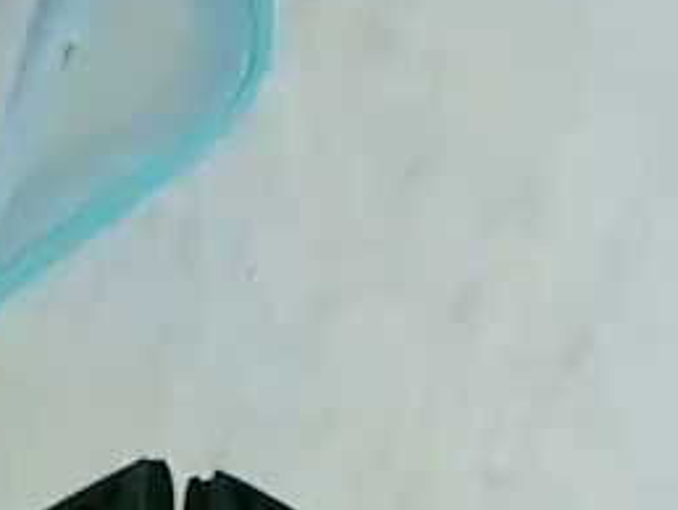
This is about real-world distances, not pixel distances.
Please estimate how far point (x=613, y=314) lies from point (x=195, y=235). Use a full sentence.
The real-world distance between point (x=613, y=314) and point (x=195, y=235) is approximately 0.132m.
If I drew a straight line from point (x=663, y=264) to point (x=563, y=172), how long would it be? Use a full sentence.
Point (x=663, y=264) and point (x=563, y=172) are 0.043m apart.
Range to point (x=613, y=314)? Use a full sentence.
In this image, the depth of point (x=613, y=314) is roughly 0.364m.
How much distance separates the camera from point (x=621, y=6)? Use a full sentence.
Point (x=621, y=6) sits 0.385m from the camera.
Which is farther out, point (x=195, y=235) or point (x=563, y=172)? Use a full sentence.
From the camera's viewpoint, the farther of point (x=195, y=235) and point (x=563, y=172) is point (x=563, y=172).
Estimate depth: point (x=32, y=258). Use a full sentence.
Relative to the camera, point (x=32, y=258) sits at a depth of 0.289m.
